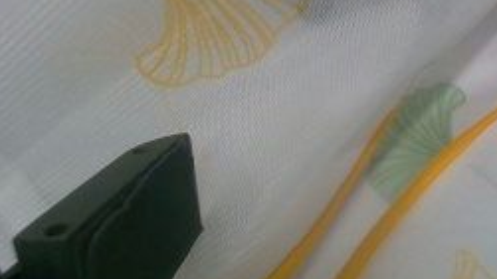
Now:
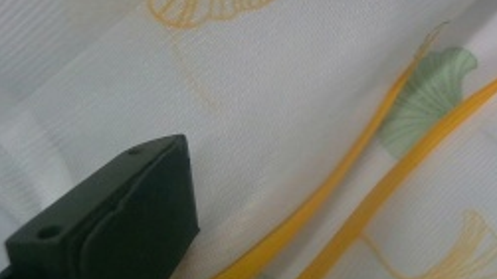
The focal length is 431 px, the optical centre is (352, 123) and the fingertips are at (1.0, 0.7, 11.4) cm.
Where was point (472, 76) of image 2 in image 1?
[461, 111]
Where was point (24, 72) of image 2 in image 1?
[15, 133]
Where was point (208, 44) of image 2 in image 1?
[199, 101]
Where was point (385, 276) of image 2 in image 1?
out of view
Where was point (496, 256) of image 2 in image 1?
out of view
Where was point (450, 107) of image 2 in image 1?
[440, 145]
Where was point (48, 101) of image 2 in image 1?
[39, 161]
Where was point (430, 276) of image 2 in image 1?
out of view
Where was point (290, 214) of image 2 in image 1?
[283, 265]
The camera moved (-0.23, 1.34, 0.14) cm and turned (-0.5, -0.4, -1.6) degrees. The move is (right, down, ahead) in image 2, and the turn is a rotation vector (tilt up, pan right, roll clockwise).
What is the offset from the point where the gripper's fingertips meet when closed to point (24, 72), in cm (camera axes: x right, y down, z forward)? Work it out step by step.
Match in image 1: (15, 133)
Lens distortion: small
Corrected for the turn = (15, 133) rotated by (0.5, 0.4, 1.6) degrees = (20, 120)
Shift in y = 120 − 72 = 48 px
Pixels from centre = 120 − 123 = -3 px
Depth = (focal length × move down − pixels from centre × move ahead) / shift = (431 × 1.34 − (-3) × 0.14) / 48 = (577.54 − (-0.42)) / 48 = 577.96 / 48 = 12.0 cm
Right of the camera = (x − centre x) × depth / focal length = (24 − 352) × 12.0 / 431 = -9.1 cm
Down from the camera = (y − centre y) × depth / focal length = (72 − 123) × 12.0 / 431 = -1.4 cm
Offset = (right, down, depth) − fingertips = (-9.1, -1.4, 12.0) − (1.0, 0.7, 11.4) = (-10.1, -2.1, 0.6) cm
Would closing now pinch that exact spot? no
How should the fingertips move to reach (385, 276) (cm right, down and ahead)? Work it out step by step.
Match in image 1: out of view, so can't triangulate
Estimated depth ≈ 13.1 cm
Right of the camera = (x − centre x) × depth / focal length = (385 − 352) × 13.1 / 431 = 1.0 cm
Down from the camera = (y − centre y) × depth / focal length = (276 − 123) × 13.1 / 431 = 4.7 cm
Offset = (right, down, depth) − fingertips = (1.0, 4.7, 13.1) − (1.0, 0.7, 11.4) = (0.0, 4.0, 1.7) cm
Would closing now pinch that exact spot? no
